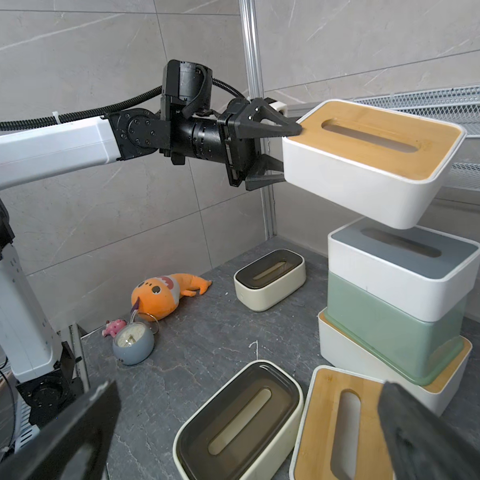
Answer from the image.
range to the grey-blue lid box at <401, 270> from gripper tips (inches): 12.2
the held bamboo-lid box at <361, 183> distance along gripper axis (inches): 8.6
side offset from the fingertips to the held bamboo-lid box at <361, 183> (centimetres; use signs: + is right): +11.3
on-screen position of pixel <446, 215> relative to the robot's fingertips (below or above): above
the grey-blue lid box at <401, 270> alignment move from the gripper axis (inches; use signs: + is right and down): (+7.3, +3.8)
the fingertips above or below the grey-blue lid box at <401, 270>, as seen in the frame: below
